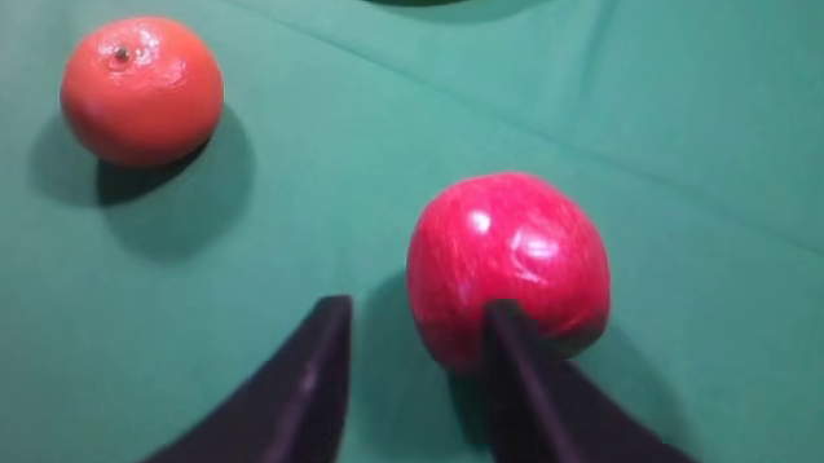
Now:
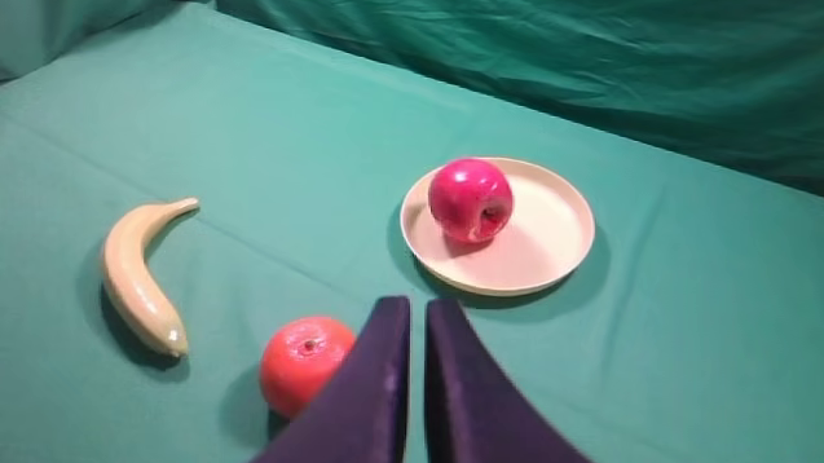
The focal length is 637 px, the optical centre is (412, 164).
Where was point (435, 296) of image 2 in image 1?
out of view
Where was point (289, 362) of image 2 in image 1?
[97, 83]
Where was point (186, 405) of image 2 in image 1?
out of view
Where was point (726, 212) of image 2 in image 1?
out of view
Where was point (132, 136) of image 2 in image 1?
out of view
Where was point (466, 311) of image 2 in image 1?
[391, 10]
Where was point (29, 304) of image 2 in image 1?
out of view
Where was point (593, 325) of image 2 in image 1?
[573, 19]
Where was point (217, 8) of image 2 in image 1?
out of view
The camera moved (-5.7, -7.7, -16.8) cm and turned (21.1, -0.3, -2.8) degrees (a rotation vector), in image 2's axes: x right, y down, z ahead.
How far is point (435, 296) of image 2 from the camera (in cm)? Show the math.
Match in image 1: out of view, so can't triangulate
Depth ≈ 57.6 cm
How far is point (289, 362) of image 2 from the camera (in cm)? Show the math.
Match in image 1: (97, 83)
Lens distortion: small
With the camera's turn undone = (97, 83) rotated by (-21.1, 0.3, 2.8) degrees = (94, 305)
Parallax in x = 94 − 289 = -195 px
Pixels from centre = 94 − 412 = -318 px
Depth = (focal length × move right − pixels from centre × move ahead) / parallax = (637 × (-5.7) − (-318) × (-16.8)) / (-195) = (-3630.9 − 5342.4) / (-195) = -8973.3 / (-195) = 46.0 cm
